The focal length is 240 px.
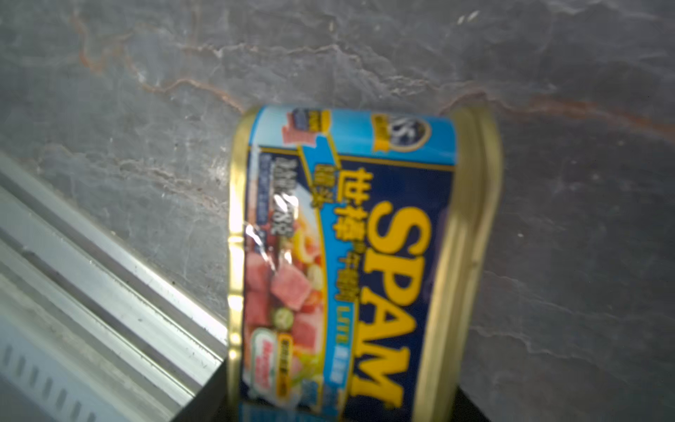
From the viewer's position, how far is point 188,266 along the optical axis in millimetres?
118

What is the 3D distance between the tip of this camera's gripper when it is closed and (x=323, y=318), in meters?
0.049

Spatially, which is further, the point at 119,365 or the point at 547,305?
the point at 119,365

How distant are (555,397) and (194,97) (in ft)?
0.631

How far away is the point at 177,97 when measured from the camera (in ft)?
0.348

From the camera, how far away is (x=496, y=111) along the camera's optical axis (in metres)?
0.086

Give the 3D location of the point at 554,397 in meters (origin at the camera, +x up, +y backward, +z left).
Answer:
(-0.075, -0.096, -0.091)

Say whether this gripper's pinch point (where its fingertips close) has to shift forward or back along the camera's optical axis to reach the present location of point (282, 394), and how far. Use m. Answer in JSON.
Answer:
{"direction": "back", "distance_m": 0.039}

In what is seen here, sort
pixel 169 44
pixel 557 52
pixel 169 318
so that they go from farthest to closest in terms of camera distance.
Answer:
1. pixel 169 318
2. pixel 169 44
3. pixel 557 52

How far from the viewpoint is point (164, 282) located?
0.122 m

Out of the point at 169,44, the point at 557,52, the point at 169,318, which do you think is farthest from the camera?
the point at 169,318

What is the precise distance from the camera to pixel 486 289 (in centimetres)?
9.5

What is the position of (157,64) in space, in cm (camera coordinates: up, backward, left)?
(5.7, -10.5, 7.8)

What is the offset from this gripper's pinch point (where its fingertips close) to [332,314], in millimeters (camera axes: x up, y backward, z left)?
(27, 42, -1)

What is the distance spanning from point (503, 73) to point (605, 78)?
0.104ft

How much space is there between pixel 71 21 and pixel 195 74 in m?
0.067

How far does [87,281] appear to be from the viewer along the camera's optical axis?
5.15 inches

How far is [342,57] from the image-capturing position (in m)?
0.092

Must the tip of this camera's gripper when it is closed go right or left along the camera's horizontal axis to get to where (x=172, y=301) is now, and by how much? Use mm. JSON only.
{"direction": "left", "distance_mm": 82}

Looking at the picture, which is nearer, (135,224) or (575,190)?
(575,190)

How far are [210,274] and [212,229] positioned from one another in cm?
2.1

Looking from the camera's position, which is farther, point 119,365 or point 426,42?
point 119,365

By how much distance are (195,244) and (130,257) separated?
0.040 meters

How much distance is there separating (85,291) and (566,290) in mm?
233

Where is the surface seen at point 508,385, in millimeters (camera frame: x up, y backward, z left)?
(-72, -98, -74)

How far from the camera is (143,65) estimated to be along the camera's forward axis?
0.350ft

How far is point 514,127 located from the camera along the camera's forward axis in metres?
0.086
